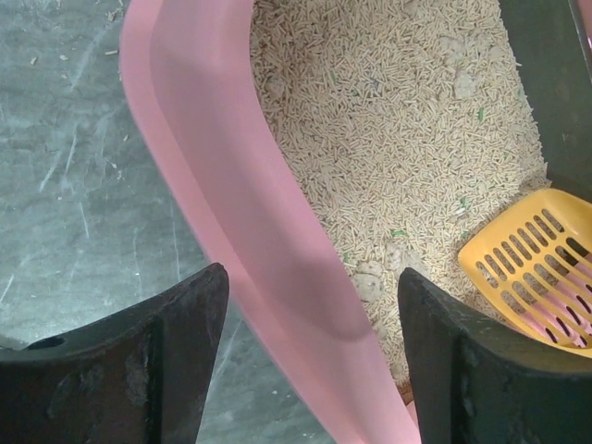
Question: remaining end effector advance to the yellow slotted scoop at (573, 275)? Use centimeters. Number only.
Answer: 6.9

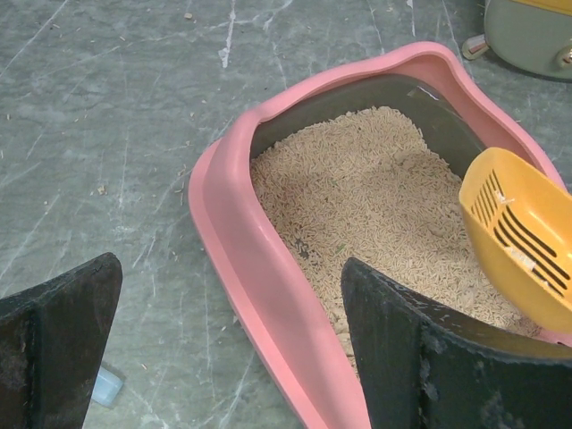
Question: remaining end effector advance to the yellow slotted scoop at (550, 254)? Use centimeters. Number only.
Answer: 5.7

